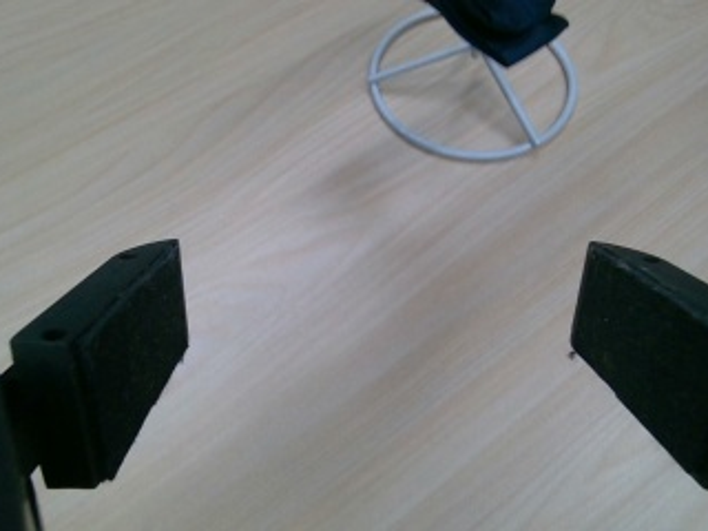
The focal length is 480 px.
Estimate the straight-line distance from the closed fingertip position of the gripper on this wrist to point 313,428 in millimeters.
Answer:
151

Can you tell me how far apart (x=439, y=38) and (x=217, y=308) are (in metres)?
0.245

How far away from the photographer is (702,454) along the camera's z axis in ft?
0.236

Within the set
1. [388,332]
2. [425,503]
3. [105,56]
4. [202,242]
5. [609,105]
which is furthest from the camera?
[105,56]

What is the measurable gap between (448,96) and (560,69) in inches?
3.25

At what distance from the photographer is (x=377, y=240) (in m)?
0.279

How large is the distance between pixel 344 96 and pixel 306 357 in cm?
17.9

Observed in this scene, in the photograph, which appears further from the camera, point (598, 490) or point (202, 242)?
point (202, 242)

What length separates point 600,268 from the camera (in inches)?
3.71

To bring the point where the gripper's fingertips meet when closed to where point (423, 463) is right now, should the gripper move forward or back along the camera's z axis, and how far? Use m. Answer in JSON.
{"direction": "forward", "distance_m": 0.118}

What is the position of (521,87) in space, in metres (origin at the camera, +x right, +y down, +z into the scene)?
(0.113, -0.120, 0.324)

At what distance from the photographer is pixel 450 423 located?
0.237 m

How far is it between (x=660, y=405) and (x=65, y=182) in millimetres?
331

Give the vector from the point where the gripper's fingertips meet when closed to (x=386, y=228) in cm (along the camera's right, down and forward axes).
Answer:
(1.0, -2.3, 17.0)

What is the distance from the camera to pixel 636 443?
23.2 centimetres

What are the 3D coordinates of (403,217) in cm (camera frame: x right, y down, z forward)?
(2.9, -2.8, 28.5)

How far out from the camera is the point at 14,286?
0.890 feet

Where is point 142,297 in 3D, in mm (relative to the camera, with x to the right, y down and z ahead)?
(-36, 6, 82)

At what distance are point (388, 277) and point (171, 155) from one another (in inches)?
6.36

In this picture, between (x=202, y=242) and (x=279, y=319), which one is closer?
(x=279, y=319)

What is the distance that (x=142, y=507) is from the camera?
0.733 ft

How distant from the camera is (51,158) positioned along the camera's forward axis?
30.9 cm

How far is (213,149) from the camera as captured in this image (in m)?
0.309

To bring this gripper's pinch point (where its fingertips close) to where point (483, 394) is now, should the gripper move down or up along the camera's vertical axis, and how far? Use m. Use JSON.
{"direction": "down", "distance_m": 0.063}

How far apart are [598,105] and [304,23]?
0.215 metres

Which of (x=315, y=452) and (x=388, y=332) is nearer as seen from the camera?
(x=315, y=452)

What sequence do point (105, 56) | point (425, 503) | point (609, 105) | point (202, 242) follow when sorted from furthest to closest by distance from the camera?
point (105, 56)
point (609, 105)
point (202, 242)
point (425, 503)
